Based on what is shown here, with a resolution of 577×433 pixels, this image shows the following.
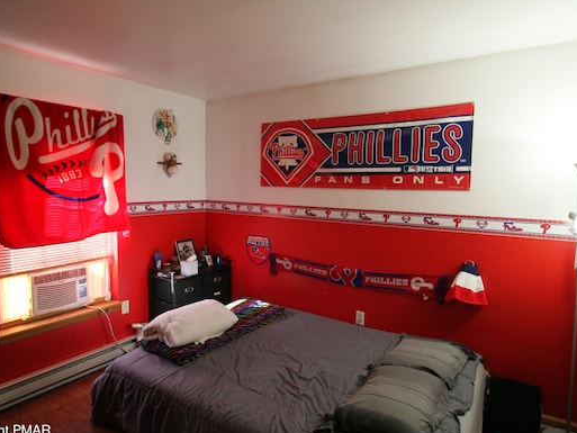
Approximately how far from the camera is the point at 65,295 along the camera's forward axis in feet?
9.68

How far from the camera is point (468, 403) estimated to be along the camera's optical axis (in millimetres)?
2031

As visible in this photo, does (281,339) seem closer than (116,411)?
No

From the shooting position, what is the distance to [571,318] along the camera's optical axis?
99.3 inches

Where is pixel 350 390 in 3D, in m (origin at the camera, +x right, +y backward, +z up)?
(0.34, -2.10, -0.98)

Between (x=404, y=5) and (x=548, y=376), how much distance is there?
8.41ft

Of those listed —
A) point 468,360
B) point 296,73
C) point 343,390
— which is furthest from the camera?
point 296,73

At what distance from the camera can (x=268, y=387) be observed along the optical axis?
211 centimetres

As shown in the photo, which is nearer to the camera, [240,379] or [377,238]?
[240,379]

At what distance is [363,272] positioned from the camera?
3220mm

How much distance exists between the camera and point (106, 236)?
3.34 metres

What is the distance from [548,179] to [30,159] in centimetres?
360

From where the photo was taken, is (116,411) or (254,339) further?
(254,339)

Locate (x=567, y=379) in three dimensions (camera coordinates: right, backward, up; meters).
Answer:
(1.84, -2.56, -1.08)

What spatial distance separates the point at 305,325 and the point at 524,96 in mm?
2266

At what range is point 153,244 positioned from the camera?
3.64 metres

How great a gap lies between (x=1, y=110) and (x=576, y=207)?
389cm

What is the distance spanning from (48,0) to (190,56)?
3.27 ft

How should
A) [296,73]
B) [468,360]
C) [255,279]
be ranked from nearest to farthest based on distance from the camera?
[468,360]
[296,73]
[255,279]

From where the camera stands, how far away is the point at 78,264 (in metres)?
3.08

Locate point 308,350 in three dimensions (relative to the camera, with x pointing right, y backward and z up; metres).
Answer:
(0.14, -2.57, -0.93)

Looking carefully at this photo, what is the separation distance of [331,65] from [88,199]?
88.5 inches

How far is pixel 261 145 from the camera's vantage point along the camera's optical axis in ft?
12.3
